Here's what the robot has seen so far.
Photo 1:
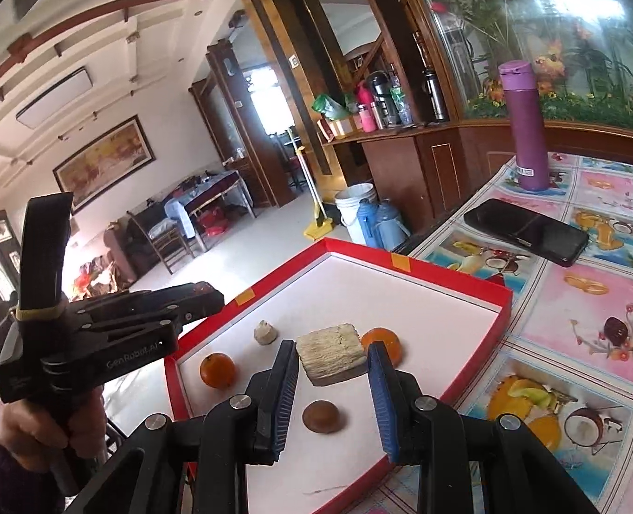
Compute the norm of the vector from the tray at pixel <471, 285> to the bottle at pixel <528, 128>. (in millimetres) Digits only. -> 326
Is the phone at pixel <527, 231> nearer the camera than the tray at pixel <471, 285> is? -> No.
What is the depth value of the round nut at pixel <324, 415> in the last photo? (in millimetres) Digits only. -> 163
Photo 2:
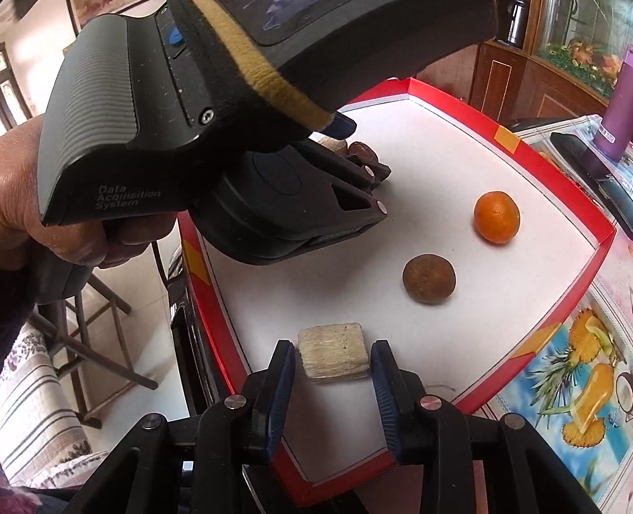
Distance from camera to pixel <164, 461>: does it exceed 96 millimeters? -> No.
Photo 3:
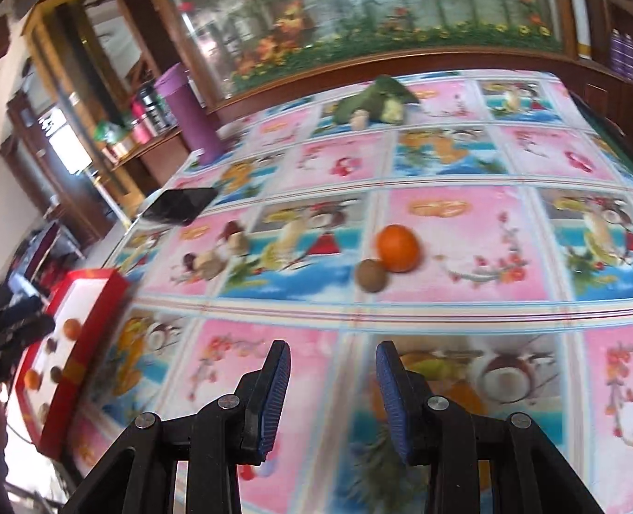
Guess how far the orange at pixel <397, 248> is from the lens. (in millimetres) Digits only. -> 183
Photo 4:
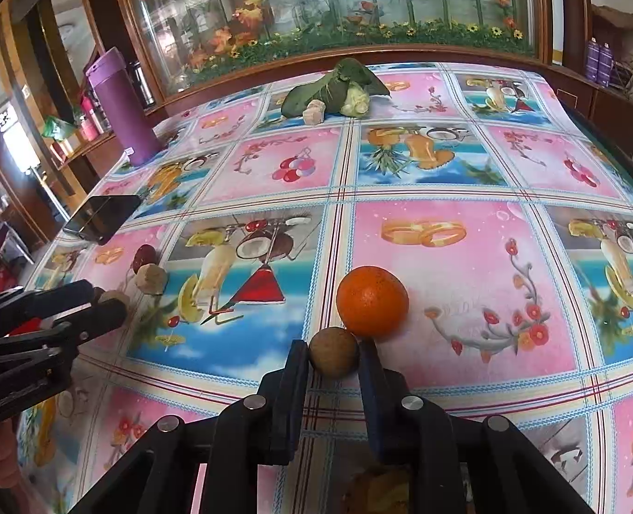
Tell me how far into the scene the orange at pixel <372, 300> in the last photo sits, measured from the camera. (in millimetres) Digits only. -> 113
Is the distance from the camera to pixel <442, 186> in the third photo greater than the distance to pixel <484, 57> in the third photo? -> No.
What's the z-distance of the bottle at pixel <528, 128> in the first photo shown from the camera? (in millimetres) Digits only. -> 324
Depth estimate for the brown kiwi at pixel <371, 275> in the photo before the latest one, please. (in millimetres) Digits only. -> 186
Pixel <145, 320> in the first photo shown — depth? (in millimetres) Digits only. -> 145
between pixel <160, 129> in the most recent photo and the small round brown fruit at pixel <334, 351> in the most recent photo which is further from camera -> pixel <160, 129> in the most recent photo
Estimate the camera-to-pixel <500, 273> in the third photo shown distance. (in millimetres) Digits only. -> 169
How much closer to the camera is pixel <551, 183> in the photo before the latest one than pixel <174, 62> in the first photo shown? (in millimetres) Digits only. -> 3197
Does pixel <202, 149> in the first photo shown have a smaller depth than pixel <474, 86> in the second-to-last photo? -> No.
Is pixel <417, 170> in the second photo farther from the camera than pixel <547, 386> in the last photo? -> Yes.
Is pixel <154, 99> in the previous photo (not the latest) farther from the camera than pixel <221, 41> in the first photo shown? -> No.
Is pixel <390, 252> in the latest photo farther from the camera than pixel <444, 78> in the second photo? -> No.
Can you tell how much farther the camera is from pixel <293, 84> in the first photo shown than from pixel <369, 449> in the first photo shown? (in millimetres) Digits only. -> 1779
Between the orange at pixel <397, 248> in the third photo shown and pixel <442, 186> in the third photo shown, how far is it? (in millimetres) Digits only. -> 111
